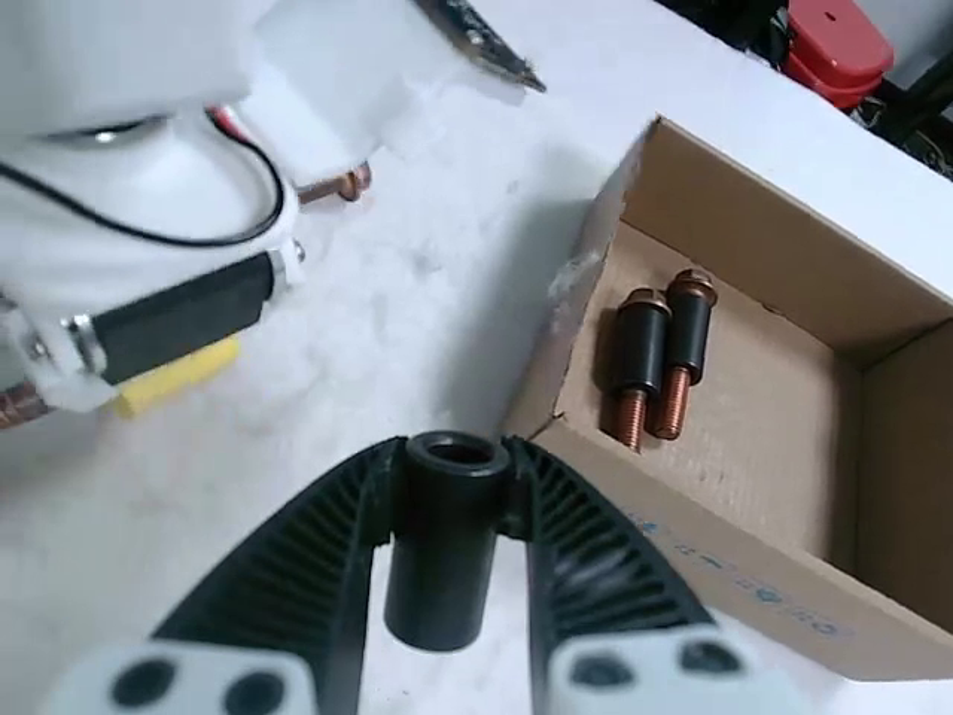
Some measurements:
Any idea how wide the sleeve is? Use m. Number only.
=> 0.019
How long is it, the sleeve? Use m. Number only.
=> 0.042
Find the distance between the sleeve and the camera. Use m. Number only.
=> 0.122
